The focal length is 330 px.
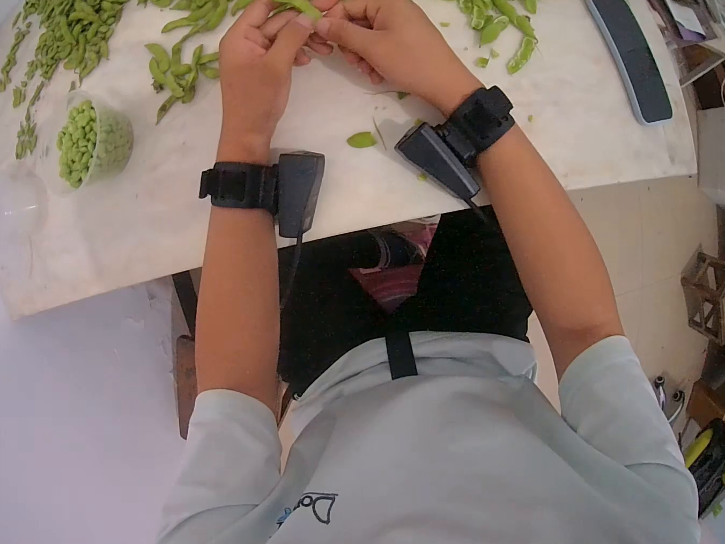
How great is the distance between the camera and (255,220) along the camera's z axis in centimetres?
25.5

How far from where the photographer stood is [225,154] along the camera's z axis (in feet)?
0.759

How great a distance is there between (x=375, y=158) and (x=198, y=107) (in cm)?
18.6

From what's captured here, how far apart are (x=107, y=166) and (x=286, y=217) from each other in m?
0.211

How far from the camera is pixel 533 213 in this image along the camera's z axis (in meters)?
0.225

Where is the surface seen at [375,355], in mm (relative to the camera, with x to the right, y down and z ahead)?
(18, 107, 417)

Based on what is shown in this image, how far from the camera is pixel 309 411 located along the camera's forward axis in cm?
41.0

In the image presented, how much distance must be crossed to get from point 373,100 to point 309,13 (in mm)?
96

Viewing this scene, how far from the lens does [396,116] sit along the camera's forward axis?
0.866ft

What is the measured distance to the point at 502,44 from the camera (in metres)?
0.235

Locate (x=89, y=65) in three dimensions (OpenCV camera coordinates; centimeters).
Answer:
(-33.4, -26.8, 24.5)

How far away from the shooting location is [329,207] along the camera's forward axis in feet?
0.927

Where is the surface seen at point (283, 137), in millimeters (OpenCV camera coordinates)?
(-68, -121, 272)

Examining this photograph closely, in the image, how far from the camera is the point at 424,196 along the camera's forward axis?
0.912ft

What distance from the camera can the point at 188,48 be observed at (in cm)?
24.9

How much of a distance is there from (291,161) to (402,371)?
26.6 centimetres
